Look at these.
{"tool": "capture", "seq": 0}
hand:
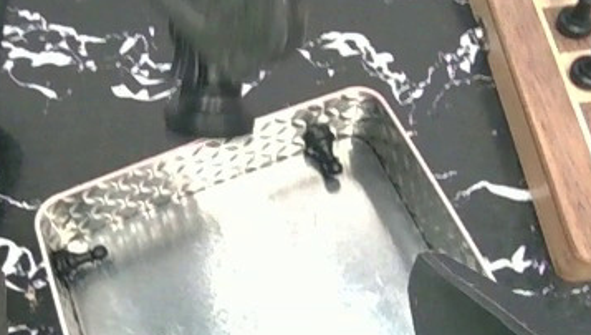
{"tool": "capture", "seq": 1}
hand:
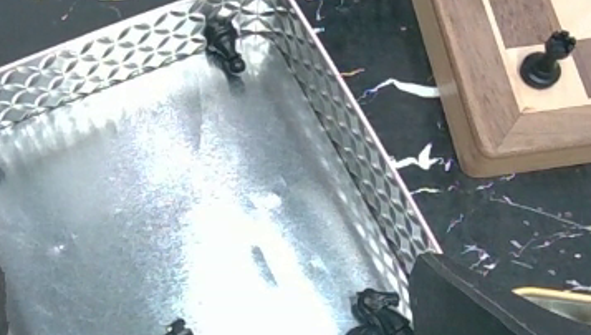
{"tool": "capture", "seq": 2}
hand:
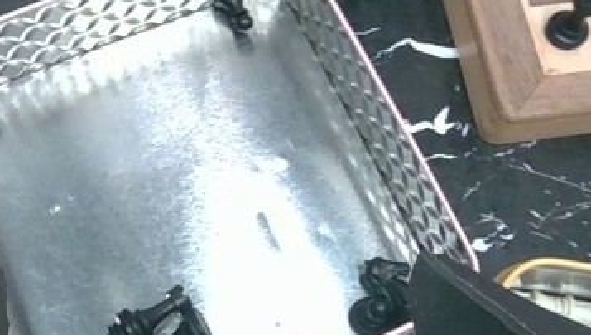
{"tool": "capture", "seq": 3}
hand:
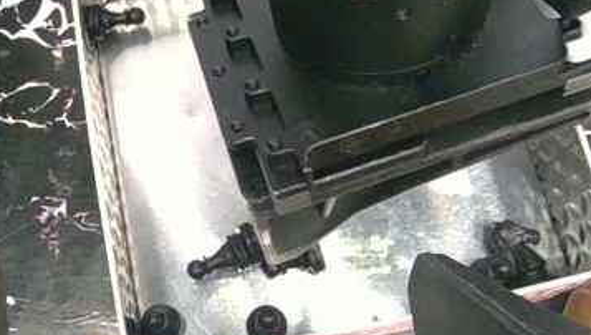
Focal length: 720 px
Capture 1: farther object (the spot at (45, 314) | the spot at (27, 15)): spot at (27, 15)
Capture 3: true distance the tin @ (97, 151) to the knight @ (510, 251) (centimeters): 16.0
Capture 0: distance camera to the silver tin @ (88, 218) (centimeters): 33.8
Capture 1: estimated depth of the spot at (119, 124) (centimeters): 33.3
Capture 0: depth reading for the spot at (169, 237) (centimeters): 35.5
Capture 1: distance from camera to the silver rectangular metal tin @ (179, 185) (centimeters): 32.4
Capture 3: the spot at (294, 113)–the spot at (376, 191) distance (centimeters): 6.0
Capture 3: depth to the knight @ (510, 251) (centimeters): 28.1
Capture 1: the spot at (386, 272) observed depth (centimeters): 31.9
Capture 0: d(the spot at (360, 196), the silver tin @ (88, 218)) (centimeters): 13.6
